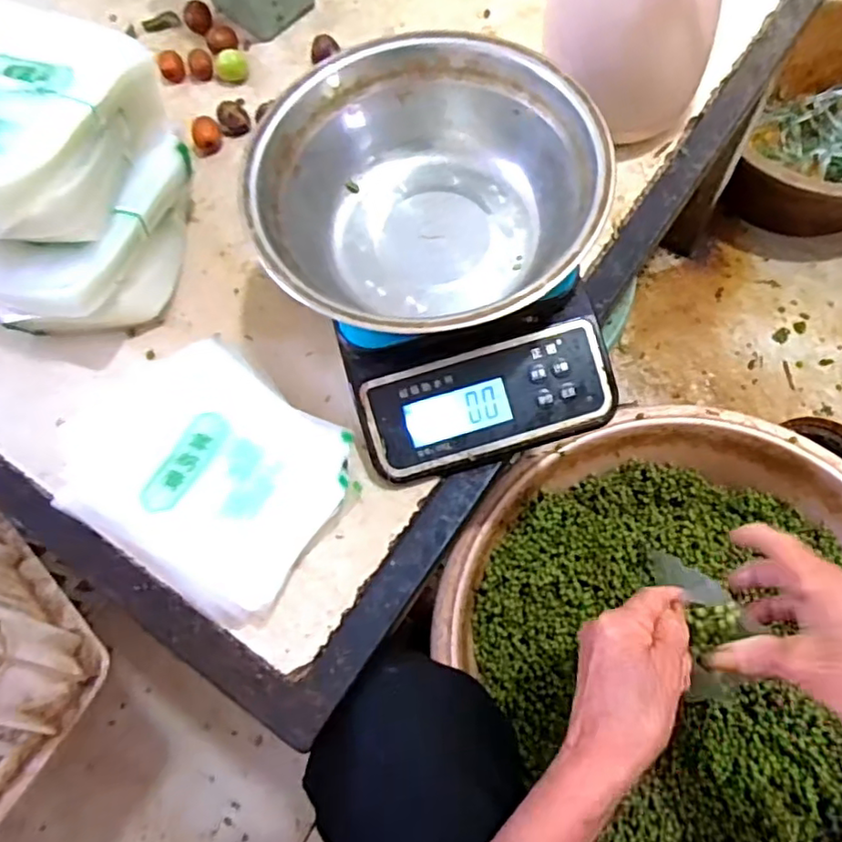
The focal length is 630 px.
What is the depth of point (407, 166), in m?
0.322
